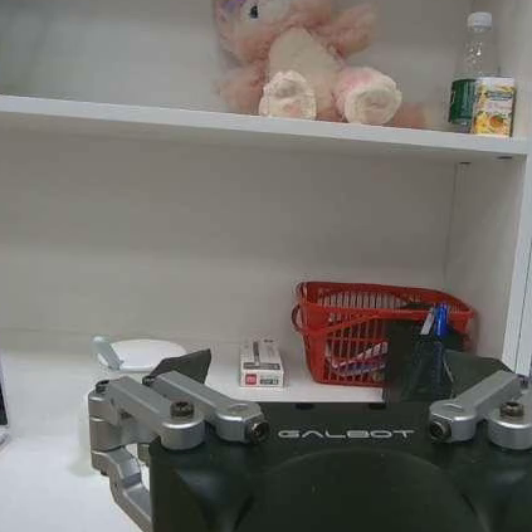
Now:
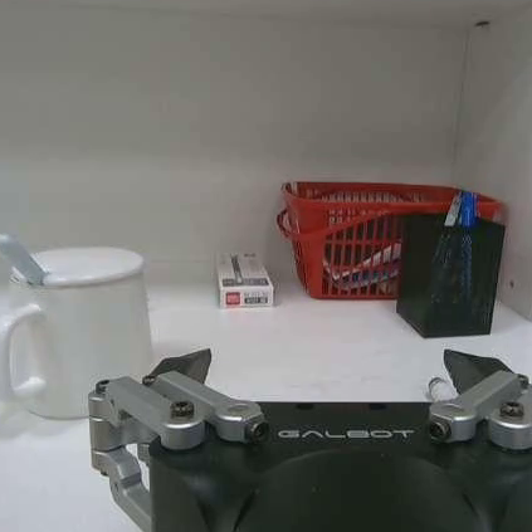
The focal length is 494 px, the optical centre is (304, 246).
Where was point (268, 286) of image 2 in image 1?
[279, 370]
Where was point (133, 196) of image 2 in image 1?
[178, 287]
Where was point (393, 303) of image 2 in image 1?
[379, 390]
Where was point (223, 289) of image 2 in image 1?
[243, 371]
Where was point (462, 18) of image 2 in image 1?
[446, 161]
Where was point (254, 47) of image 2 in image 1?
[282, 174]
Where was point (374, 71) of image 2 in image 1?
[377, 195]
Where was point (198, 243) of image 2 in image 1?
[227, 327]
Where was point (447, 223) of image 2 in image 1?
[422, 330]
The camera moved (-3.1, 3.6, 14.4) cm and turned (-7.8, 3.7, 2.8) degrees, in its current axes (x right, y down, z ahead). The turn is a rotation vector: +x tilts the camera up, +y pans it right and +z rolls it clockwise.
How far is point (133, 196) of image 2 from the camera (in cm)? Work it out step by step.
Same point in image 1: (178, 287)
Lens distortion: small
Corrected for the turn = (178, 287) rotated by (7.8, -3.7, -2.8) degrees = (144, 227)
Shift in y = 227 − 196 = 31 px
Pixels from centre = 227 − 246 = -19 px
Depth = (focal length × move down − pixels from centre × move ahead) / shift = (494 × 3.6 − (-19) × 14.4) / 31 = (1778.4 − (-273.6)) / 31 = 2052 / 31 = 66.2 cm
